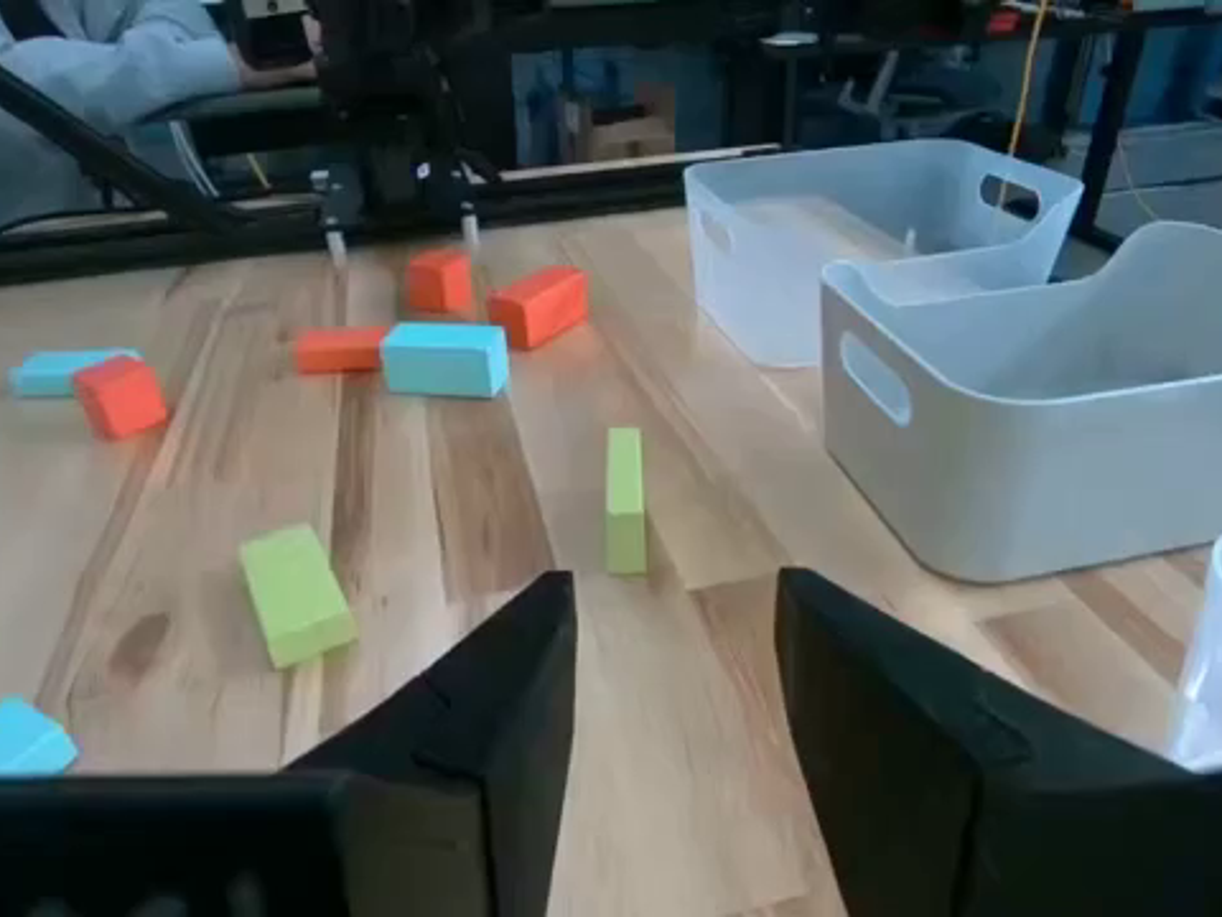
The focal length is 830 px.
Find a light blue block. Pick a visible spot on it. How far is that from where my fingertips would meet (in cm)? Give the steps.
Where the fingertips would meet: at (688, 602), depth ≈ 10.9 cm
Light blue block: at (444, 357), depth ≈ 43.3 cm
Forward = object depth − fingertip depth = 43.3 − 10.9 = 32.4 cm
Right of the fingertips ≈ -9.6 cm
Down from the fingertips ≈ -7.3 cm
Distance = √(forward² + right² + down²) = √(32.4² + (-9.6)² + (-7.3)²) = 34.6 cm
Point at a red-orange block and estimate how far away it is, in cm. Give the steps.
Position in the image: (115, 385)
Edges: (107, 363), (134, 432)
Span in pixels = √((134 − 107)² + (432 − 363)²) = 74 px
Actual span ≈ 3.8 cm
Distance = focal length × actual span ÷ span in pixels = 830 × 3.8 ÷ 74 = 42.6 cm
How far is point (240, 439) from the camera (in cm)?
42.1
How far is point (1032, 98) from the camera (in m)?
3.653
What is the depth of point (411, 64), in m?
0.493
